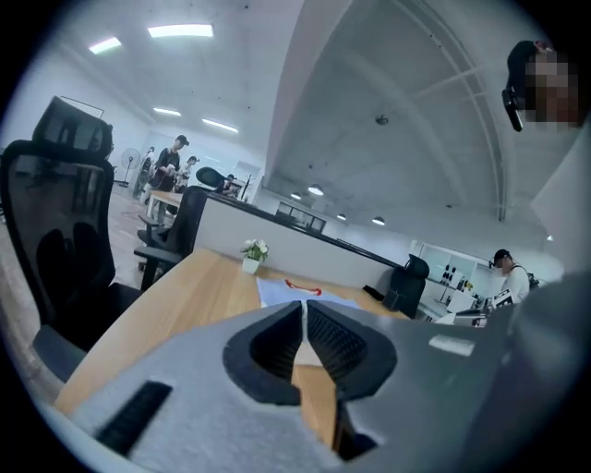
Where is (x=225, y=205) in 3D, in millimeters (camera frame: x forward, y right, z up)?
(612, -354, 134)

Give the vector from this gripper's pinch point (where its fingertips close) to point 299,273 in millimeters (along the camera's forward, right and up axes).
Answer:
(687, -9, -184)

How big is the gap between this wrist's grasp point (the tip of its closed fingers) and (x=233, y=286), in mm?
417

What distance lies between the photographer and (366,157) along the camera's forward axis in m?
3.575

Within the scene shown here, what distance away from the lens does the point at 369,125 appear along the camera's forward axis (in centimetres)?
238.1

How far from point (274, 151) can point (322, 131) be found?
69.05 inches

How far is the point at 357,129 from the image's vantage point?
2682mm

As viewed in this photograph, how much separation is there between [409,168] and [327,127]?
249.1cm

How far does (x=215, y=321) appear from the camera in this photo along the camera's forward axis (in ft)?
0.879

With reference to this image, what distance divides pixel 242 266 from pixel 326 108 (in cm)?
350.0

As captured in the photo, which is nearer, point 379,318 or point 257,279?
point 379,318

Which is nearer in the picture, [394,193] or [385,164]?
[385,164]

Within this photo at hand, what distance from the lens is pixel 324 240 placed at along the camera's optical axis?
0.799 m

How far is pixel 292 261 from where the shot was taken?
2.519 feet

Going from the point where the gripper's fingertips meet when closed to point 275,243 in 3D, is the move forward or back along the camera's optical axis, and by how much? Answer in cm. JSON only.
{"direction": "forward", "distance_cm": 61.1}

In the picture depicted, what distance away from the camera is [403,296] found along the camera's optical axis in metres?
0.686

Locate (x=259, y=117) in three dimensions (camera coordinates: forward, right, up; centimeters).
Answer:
(349.6, -124.1, 359.7)

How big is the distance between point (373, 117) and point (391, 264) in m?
2.932

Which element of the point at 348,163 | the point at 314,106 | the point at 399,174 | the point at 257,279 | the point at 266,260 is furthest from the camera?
the point at 348,163

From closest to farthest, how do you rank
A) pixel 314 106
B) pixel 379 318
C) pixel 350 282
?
pixel 379 318 → pixel 350 282 → pixel 314 106

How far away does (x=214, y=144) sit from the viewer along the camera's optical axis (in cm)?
400.0

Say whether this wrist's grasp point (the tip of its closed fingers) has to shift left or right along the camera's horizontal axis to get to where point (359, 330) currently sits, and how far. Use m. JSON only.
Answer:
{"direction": "right", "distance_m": 0.024}

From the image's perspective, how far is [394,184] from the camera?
4.163 m

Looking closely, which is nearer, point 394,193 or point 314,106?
point 314,106

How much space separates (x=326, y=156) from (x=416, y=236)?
4.648 metres

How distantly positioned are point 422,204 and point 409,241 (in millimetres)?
1651

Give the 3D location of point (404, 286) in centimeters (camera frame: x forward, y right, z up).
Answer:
(94.0, 85.9, -43.8)
